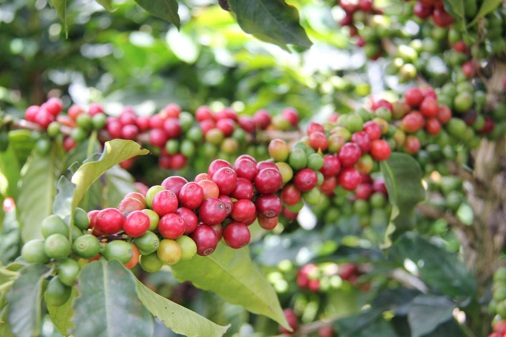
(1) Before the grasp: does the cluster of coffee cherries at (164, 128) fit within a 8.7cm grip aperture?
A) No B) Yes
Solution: B
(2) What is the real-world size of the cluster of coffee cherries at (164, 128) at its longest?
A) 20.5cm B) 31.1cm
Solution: A
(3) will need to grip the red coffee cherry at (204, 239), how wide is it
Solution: 1.5cm.
